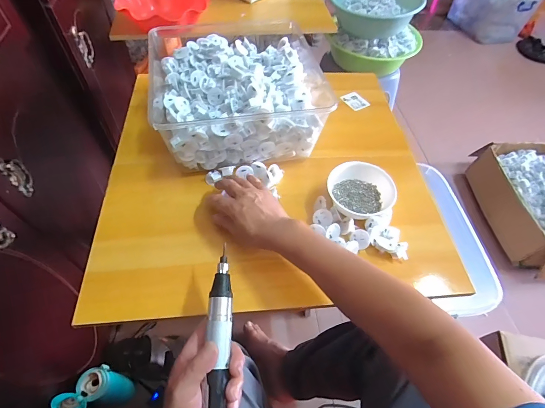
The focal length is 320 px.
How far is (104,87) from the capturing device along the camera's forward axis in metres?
0.908

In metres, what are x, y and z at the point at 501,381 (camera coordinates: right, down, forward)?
(0.189, 0.146, 0.260)

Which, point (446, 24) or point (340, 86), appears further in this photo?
point (446, 24)

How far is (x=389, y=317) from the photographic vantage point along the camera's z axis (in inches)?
13.53

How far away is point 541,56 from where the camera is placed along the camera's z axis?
1522 millimetres

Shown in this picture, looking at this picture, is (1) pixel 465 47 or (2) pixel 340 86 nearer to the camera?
(2) pixel 340 86

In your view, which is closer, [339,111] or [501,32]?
[339,111]

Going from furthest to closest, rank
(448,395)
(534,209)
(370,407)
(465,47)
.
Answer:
(465,47)
(534,209)
(370,407)
(448,395)

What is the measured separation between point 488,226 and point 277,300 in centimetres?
88.9

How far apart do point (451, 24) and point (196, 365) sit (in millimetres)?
2169

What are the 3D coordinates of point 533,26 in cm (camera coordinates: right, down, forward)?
(126.4, -86.2, 153.5)

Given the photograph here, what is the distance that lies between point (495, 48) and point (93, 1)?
185.8cm

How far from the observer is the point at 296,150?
1.949 ft

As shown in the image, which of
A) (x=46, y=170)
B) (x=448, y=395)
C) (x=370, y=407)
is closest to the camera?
(x=448, y=395)

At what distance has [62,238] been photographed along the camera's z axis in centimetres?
65.3

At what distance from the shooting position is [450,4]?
1.789 meters

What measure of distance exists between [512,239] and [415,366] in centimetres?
99.1

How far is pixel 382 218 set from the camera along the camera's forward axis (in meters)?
0.537

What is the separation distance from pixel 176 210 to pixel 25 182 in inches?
10.67

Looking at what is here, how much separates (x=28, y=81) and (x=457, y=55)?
2.165 metres

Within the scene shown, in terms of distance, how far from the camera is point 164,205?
0.563 meters

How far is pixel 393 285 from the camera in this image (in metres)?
0.347

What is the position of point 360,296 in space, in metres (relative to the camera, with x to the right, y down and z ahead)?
(0.103, 0.108, 0.370)
